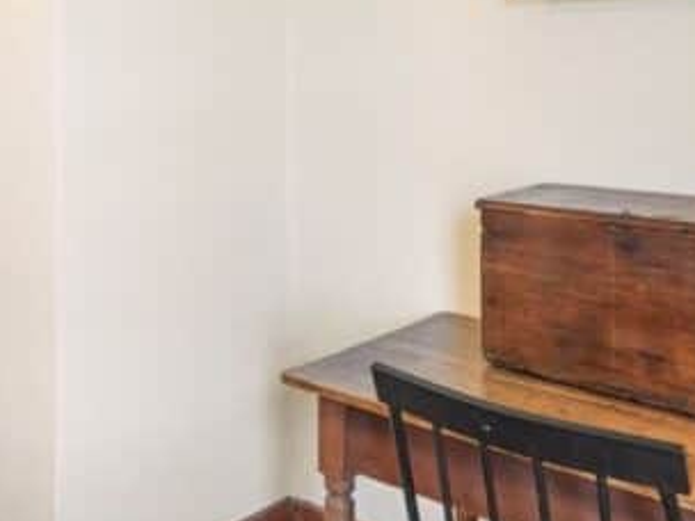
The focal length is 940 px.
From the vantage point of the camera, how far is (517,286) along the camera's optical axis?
1.76 metres

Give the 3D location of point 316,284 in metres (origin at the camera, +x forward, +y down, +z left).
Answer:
(2.47, 0.06, 0.09)

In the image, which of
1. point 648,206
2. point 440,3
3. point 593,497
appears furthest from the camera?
point 440,3

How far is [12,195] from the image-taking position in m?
1.95

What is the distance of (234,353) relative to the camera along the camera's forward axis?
236 cm

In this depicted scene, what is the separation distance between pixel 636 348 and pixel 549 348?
0.48 feet

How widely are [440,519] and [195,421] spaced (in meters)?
0.61

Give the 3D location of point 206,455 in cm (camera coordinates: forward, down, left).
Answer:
(232, 47, 35)

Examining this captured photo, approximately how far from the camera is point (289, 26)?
2.42m

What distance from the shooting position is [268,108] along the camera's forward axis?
2390 mm

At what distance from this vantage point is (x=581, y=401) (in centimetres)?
167

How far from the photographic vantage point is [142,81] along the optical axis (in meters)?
2.01

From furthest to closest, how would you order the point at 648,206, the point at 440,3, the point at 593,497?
1. the point at 440,3
2. the point at 648,206
3. the point at 593,497

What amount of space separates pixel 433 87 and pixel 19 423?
47.5 inches

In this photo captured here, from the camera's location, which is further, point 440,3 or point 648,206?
point 440,3

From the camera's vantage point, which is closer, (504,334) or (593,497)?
(593,497)

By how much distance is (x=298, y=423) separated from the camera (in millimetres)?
2571

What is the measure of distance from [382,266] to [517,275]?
2.08 feet

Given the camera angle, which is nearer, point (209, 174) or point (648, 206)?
point (648, 206)

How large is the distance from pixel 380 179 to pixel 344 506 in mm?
876

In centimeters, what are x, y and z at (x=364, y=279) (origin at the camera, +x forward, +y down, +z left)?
(239, 4, -3)

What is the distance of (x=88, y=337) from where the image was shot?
6.43ft

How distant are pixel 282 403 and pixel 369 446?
2.91 feet
